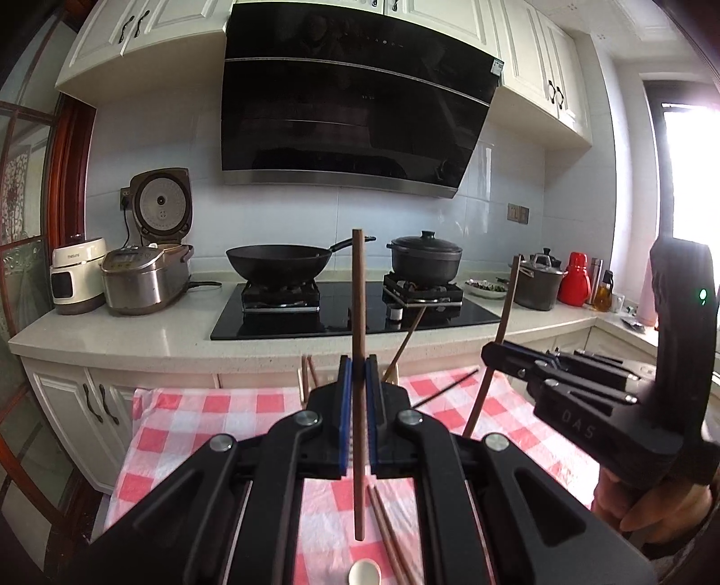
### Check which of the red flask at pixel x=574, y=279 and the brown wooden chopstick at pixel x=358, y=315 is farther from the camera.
red flask

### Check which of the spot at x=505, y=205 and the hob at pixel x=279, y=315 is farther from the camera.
spot at x=505, y=205

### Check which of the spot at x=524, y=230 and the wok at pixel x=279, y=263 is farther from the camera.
spot at x=524, y=230

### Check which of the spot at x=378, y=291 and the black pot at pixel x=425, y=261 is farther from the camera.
spot at x=378, y=291

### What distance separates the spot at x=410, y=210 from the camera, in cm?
113.4

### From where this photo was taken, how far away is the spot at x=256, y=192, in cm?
94.8

